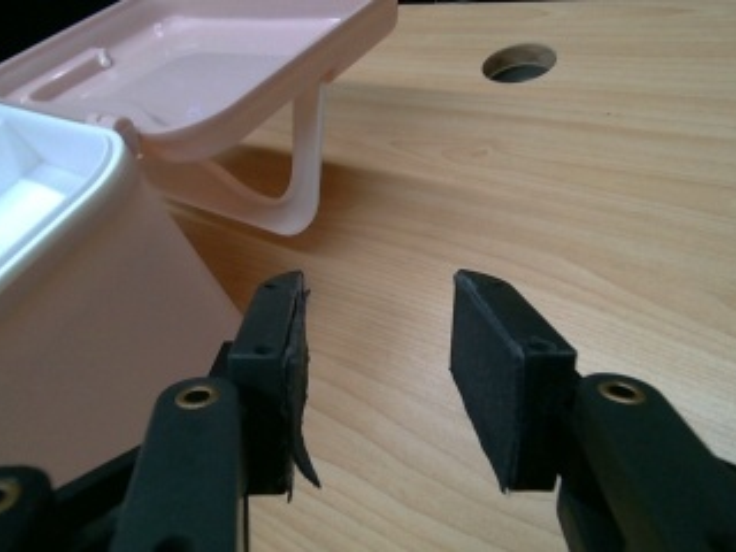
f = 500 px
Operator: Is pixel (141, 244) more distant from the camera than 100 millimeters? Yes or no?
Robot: Yes
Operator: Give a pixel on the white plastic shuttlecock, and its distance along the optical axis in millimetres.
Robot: White plastic shuttlecock not visible
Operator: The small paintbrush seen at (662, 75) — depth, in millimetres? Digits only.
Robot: Not found
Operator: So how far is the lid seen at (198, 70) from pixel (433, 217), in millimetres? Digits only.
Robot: 163
